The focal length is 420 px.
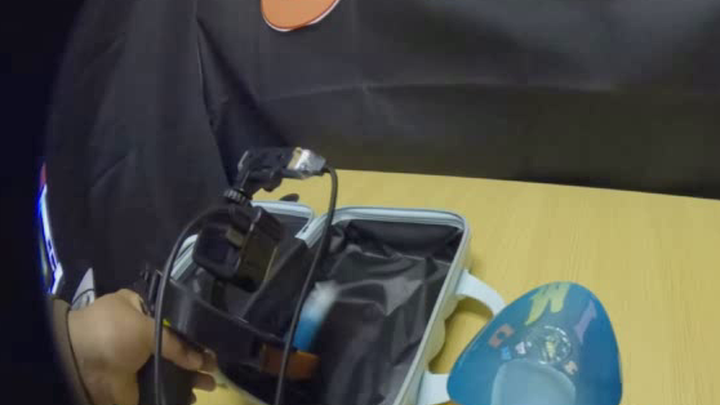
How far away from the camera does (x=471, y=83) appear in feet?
2.15

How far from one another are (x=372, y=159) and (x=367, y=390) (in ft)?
2.01

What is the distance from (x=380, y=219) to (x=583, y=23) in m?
0.45

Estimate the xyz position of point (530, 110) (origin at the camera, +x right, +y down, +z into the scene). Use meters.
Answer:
(0.276, -0.180, 0.621)

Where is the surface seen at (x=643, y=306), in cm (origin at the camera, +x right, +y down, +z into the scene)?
(33.0, 14.7, 38.5)

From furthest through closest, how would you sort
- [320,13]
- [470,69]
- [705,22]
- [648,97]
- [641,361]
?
[320,13] → [470,69] → [648,97] → [705,22] → [641,361]

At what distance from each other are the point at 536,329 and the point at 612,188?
2.249 feet

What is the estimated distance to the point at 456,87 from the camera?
676mm

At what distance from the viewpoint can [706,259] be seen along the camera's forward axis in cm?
41.1

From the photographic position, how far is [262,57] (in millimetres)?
907

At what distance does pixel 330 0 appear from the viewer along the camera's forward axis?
2.411ft

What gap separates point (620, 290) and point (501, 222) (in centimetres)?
23.5

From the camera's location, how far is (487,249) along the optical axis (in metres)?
0.56

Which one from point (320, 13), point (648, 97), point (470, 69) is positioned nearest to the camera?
point (648, 97)

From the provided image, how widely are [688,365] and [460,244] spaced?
306 millimetres

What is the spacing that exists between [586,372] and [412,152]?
2.506 ft

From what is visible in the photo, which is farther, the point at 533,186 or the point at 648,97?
the point at 533,186

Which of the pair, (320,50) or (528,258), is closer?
(528,258)

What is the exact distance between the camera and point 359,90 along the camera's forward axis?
0.81m

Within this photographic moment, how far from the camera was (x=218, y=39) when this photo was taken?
37.83 inches

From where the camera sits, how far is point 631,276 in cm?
43.3

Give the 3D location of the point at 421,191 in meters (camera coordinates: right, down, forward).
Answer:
(0.115, -0.023, 0.755)

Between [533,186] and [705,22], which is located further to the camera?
[533,186]
